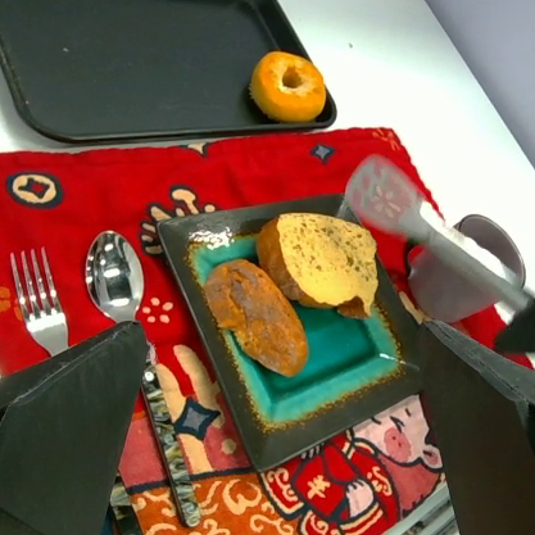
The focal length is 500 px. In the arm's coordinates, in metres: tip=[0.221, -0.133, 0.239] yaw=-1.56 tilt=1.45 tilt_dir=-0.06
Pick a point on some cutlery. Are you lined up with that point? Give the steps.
Cutlery: pixel (113, 275)
Spot straight below the gripper: (123, 461)
Offset right in the image ≈ -0.031 m
Offset up in the image ≈ 0.122 m
Image right, in the arm's axes = (cos(yaw), sin(yaw)) = (cos(-1.56), sin(-1.56)) = (0.011, -1.000)
Image up, in the arm's axes = (-sin(yaw), cos(yaw)) = (1.000, 0.011)
Move = offset right × image right + offset up × image up = -0.031 × (0.011, -1.000) + 0.122 × (1.000, 0.011) = (0.122, 0.032) m
New position = tip + move = (0.221, -0.133) + (0.122, 0.032) = (0.343, -0.101) m
Length of the move = √(0.122² + 0.032²) = 0.126 m
Lined up (within 0.02 m)? 0.126 ≥ 0.02, so no
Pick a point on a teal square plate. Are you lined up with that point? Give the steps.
Teal square plate: pixel (362, 370)
Spot straight below the gripper: (123, 461)
Offset right in the image ≈ 0.187 m
Offset up in the image ≈ 0.090 m
Image right, in the arm's axes = (cos(yaw), sin(yaw)) = (cos(-1.56), sin(-1.56)) = (0.011, -1.000)
Image up, in the arm's axes = (-sin(yaw), cos(yaw)) = (1.000, 0.011)
Move = offset right × image right + offset up × image up = 0.187 × (0.011, -1.000) + 0.090 × (1.000, 0.011) = (0.092, -0.186) m
New position = tip + move = (0.221, -0.133) + (0.092, -0.186) = (0.313, -0.319) m
Length of the move = √(0.092² + (-0.186)²) = 0.208 m
Lined up (within 0.02 m)? 0.208 ≥ 0.02, so no
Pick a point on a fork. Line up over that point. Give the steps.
Fork: pixel (45, 320)
Spot straight below the gripper: (123, 461)
Offset right in the image ≈ -0.066 m
Offset up in the image ≈ 0.084 m
Image right, in the arm's axes = (cos(yaw), sin(yaw)) = (cos(-1.56), sin(-1.56)) = (0.011, -1.000)
Image up, in the arm's axes = (-sin(yaw), cos(yaw)) = (1.000, 0.011)
Move = offset right × image right + offset up × image up = -0.066 × (0.011, -1.000) + 0.084 × (1.000, 0.011) = (0.083, 0.067) m
New position = tip + move = (0.221, -0.133) + (0.083, 0.067) = (0.304, -0.066) m
Length of the move = √(0.083² + 0.067²) = 0.107 m
Already lined up (within 0.02 m)? 0.107 ≥ 0.02, so no
